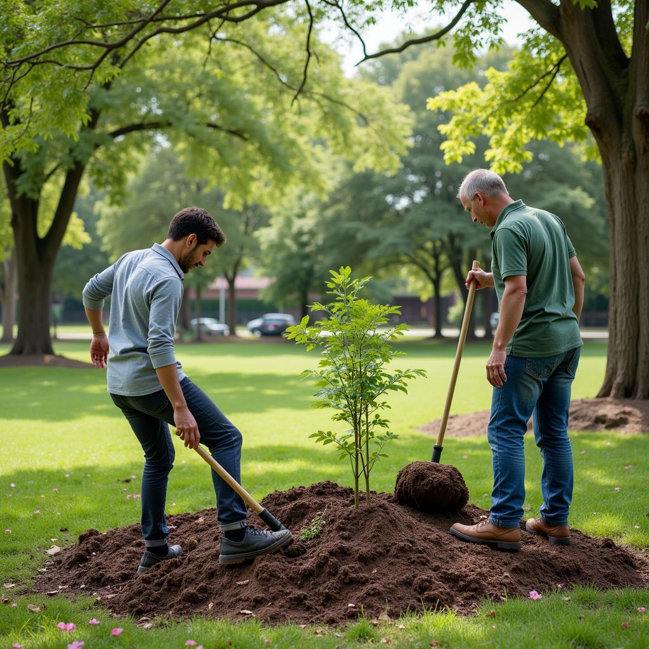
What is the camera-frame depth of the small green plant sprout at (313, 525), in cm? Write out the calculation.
Opposite edges: (299, 535), (327, 510)
Physical span across the line of sight: about 23.7 cm
Span in pixels = sqrt((327 - 299)^2 + (535 - 510)^2) = 38 px
Focal length: about 690 px
Depth = focal length * physical span / span in pixels = 690 * 23.7 / 38 = 430.3 cm
